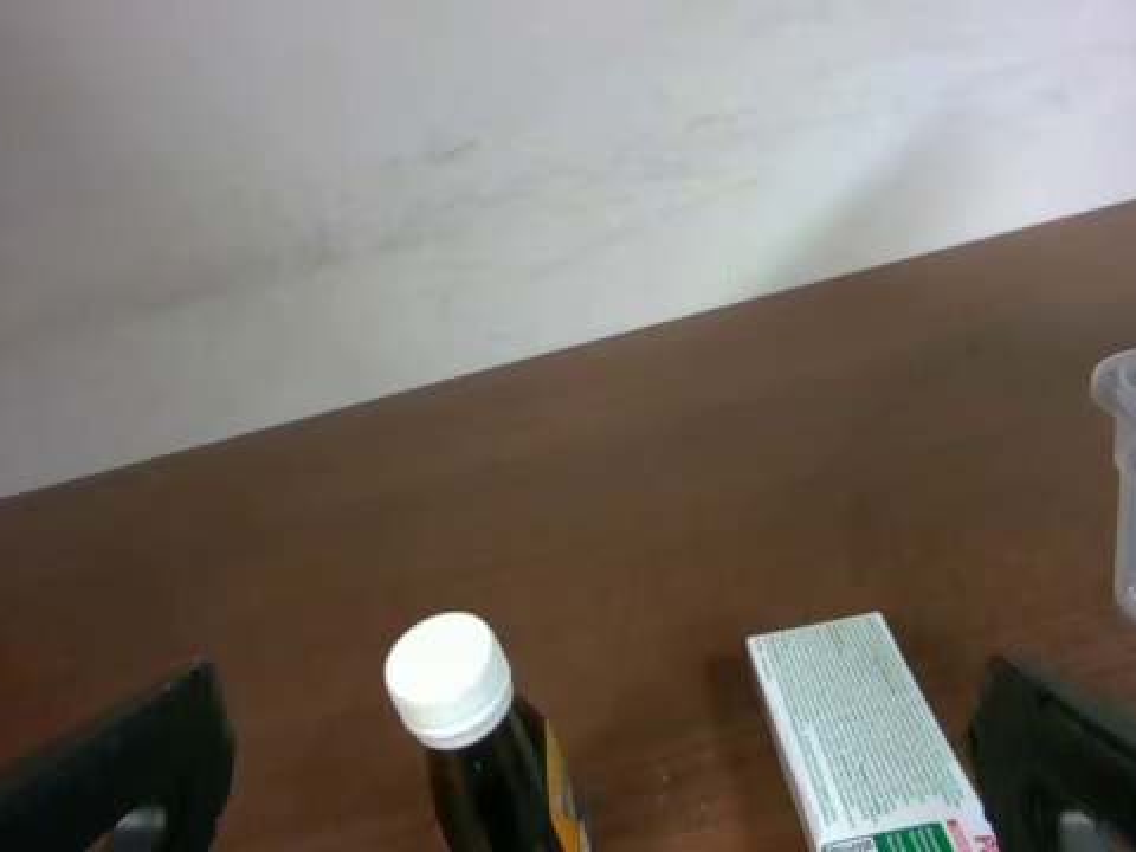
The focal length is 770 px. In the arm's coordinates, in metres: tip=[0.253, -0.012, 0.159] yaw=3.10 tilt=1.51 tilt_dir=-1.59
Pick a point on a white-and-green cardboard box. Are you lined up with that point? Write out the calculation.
White-and-green cardboard box: pixel (881, 791)
Where the gripper would land, going straight down: below the image
Offset right in the image ~ 0.051 m
Offset up in the image ~ 0.079 m
Image right, in the arm's axes = (cos(yaw), sin(yaw)) = (cos(3.10), sin(3.10)) = (-0.999, 0.042)
Image up, in the arm's axes = (-sin(yaw), cos(yaw)) = (-0.042, -0.999)
Move = offset right * image right + offset up * image up = 0.051 * (-0.999, 0.042) + 0.079 * (-0.042, -0.999) = (-0.054, -0.077) m
Target = tip + move = (0.253, -0.012) + (-0.054, -0.077) = (0.199, -0.089) m
Length of the move = sqrt((-0.054)**2 + (-0.077)**2) = 0.094 m
Lined up (within 0.02 m)? 0.094 >= 0.02, so no
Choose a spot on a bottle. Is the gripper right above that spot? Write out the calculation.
Bottle: pixel (502, 794)
Where the gripper would land, going straight down: below the image
Offset right in the image ~ -0.045 m
Offset up in the image ~ 0.051 m
Image right, in the arm's axes = (cos(yaw), sin(yaw)) = (cos(3.10), sin(3.10)) = (-0.999, 0.042)
Image up, in the arm's axes = (-sin(yaw), cos(yaw)) = (-0.042, -0.999)
Move = offset right * image right + offset up * image up = -0.045 * (-0.999, 0.042) + 0.051 * (-0.042, -0.999) = (0.043, -0.053) m
Target = tip + move = (0.253, -0.012) + (0.043, -0.053) = (0.296, -0.065) m
Length of the move = sqrt(0.043**2 + (-0.053)**2) = 0.068 m
Lined up (within 0.02 m)? 0.068 >= 0.02, so no
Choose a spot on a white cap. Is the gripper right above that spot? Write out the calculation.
White cap: pixel (446, 663)
Where the gripper would land, going straight down: below the image
Offset right in the image ~ -0.047 m
Offset up in the image ~ 0.058 m
Image right, in the arm's axes = (cos(yaw), sin(yaw)) = (cos(3.10), sin(3.10)) = (-0.999, 0.042)
Image up, in the arm's axes = (-sin(yaw), cos(yaw)) = (-0.042, -0.999)
Move = offset right * image right + offset up * image up = -0.047 * (-0.999, 0.042) + 0.058 * (-0.042, -0.999) = (0.045, -0.060) m
Target = tip + move = (0.253, -0.012) + (0.045, -0.060) = (0.298, -0.072) m
Length of the move = sqrt(0.045**2 + (-0.060)**2) = 0.075 m
Lined up (within 0.02 m)? 0.075 >= 0.02, so no
